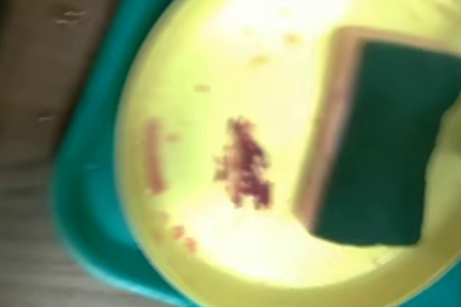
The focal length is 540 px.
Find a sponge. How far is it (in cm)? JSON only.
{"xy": [397, 75], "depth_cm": 22.0}
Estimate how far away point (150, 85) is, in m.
0.229
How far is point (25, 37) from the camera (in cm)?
21.7
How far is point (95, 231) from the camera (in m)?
0.244
